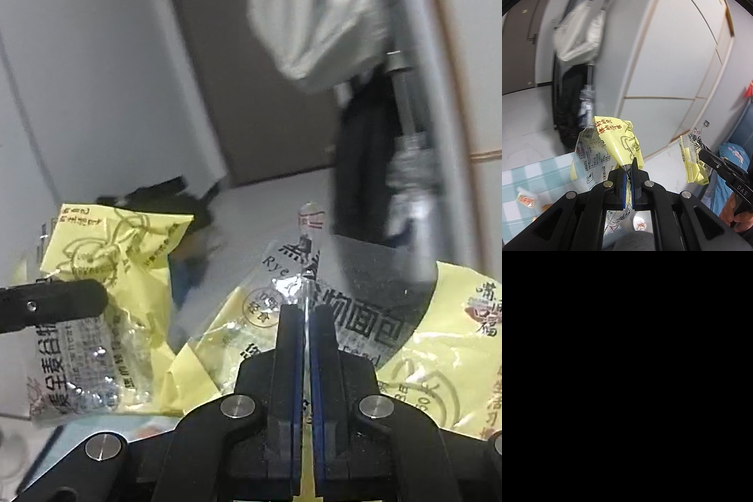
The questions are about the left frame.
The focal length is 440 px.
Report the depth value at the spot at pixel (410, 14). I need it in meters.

About 0.311 m

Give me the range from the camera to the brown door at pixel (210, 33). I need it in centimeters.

About 247.8 cm

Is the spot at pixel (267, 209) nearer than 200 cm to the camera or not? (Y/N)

N

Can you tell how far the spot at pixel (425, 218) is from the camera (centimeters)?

About 53.2 cm

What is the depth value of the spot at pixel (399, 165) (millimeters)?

About 544 mm

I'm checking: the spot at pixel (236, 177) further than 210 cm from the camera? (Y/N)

Y

